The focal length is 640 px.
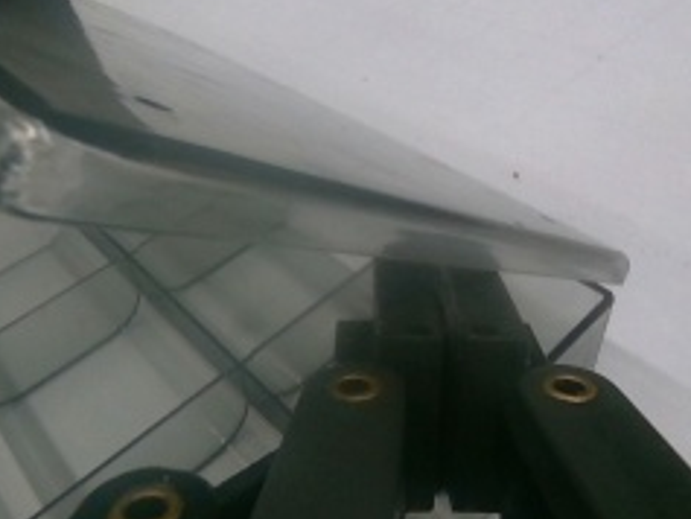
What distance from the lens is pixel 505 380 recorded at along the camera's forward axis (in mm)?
79

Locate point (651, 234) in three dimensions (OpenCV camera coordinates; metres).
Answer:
(0.100, -0.008, 0.202)

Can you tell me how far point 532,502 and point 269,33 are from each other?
0.315 m

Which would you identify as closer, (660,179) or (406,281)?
(406,281)

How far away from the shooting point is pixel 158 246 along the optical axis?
0.228 metres

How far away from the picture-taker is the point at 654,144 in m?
0.234

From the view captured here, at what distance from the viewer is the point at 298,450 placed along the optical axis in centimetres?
6.4

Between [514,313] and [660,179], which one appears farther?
[660,179]

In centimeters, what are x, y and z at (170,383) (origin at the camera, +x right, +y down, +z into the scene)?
(-5.0, 3.6, 18.4)

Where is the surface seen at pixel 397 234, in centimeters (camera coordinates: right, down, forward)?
(0.6, -0.3, 7.5)

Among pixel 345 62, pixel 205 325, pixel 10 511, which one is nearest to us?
pixel 10 511

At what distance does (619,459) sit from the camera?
2.37 inches

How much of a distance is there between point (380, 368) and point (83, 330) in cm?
15.3

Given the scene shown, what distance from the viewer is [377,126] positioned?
0.266m

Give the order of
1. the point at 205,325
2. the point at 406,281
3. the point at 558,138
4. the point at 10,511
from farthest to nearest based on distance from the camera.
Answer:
the point at 558,138 → the point at 205,325 → the point at 10,511 → the point at 406,281

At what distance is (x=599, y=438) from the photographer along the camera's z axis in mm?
63

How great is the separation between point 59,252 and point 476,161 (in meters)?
0.157

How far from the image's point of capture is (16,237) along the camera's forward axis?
242mm

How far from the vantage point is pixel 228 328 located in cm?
19.6

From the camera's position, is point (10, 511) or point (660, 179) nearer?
point (10, 511)

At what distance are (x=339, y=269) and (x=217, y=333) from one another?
4.4 centimetres

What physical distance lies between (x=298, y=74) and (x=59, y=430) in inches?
7.69
